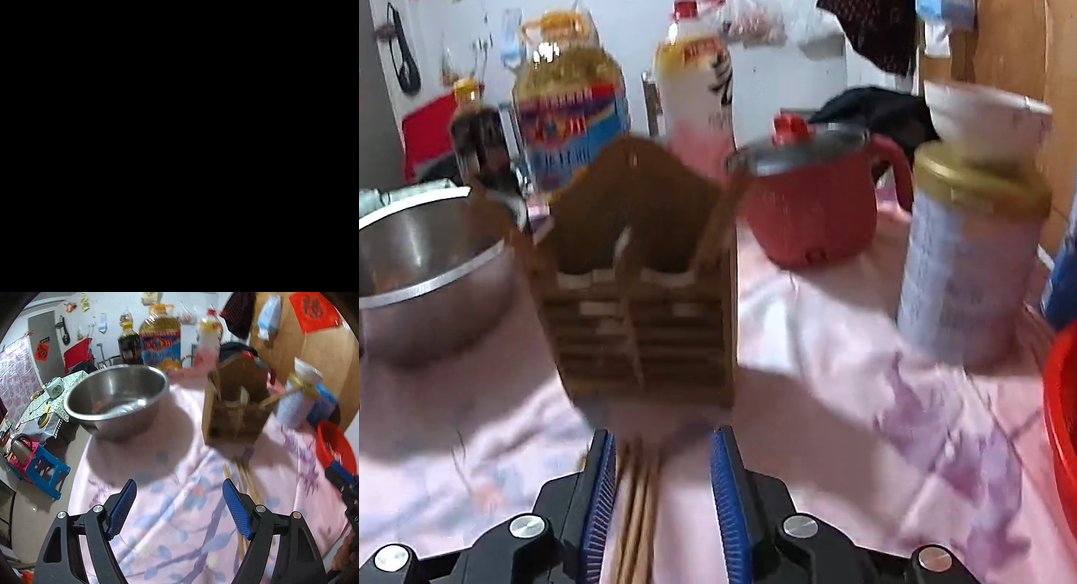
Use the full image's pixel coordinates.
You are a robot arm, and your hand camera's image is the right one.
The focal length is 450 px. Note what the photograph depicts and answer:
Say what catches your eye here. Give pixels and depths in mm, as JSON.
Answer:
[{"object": "brown wooden utensil holder", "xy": [644, 300], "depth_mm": 298}, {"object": "tin", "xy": [972, 270], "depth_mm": 321}, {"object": "red pot", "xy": [807, 205], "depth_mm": 449}, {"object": "oil jug", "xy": [571, 110], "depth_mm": 556}]

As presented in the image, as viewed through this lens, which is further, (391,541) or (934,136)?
(934,136)

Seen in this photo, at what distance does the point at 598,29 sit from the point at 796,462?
2.643m

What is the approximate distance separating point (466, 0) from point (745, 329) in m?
3.005

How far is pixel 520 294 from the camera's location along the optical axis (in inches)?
19.80

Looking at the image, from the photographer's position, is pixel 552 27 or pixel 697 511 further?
pixel 552 27

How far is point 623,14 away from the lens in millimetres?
2170

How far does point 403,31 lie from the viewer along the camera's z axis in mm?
2124

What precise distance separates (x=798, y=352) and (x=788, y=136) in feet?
0.774

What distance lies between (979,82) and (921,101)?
0.233m

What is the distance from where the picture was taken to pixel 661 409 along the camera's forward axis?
345 millimetres

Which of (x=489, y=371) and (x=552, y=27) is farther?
(x=552, y=27)

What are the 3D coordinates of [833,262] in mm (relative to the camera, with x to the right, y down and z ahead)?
(134, -35, 502)

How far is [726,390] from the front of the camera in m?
0.332

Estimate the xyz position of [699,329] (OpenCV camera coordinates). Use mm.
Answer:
(-13, 26, 306)

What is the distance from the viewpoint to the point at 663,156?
306 millimetres

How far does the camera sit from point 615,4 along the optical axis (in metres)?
2.135

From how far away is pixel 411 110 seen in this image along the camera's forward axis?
7.999 ft
